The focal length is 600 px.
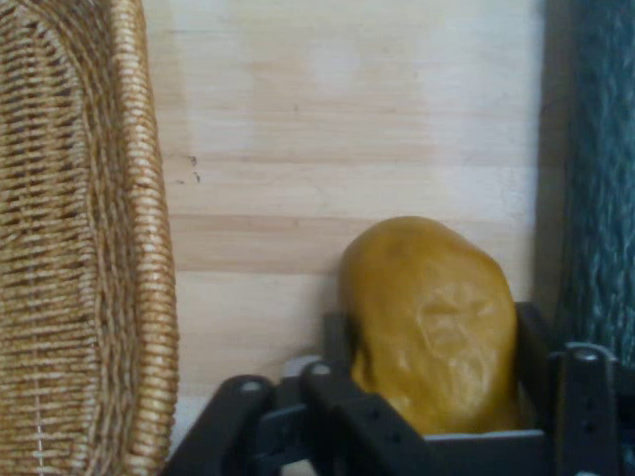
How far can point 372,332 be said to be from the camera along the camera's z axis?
0.16 meters

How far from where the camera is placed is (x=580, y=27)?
0.774ft

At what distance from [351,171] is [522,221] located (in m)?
0.07

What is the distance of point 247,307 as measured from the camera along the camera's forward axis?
236 mm

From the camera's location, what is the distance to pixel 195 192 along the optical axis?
0.823 feet

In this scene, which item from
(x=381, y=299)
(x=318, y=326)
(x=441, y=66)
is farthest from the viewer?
(x=441, y=66)

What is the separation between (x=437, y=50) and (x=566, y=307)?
12.4cm

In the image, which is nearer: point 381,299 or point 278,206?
point 381,299

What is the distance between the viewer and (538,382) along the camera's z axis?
0.15 metres

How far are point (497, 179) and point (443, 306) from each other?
103mm

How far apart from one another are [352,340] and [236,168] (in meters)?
0.11

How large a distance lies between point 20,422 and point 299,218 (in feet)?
0.42

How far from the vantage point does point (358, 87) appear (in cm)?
26.2

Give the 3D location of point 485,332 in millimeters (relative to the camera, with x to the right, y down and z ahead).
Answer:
(44, 25, 160)

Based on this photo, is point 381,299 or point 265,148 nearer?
point 381,299

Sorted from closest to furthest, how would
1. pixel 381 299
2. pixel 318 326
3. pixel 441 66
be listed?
1. pixel 381 299
2. pixel 318 326
3. pixel 441 66

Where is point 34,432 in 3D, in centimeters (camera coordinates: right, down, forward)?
(-10.3, 7.1, 22.3)

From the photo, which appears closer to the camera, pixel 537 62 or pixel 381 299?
pixel 381 299

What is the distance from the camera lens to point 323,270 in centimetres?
23.9

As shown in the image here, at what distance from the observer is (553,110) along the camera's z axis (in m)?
0.25

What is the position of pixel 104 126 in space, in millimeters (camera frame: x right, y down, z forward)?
(-89, -47, 254)

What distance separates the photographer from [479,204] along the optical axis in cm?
24.4

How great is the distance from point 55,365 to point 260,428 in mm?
137
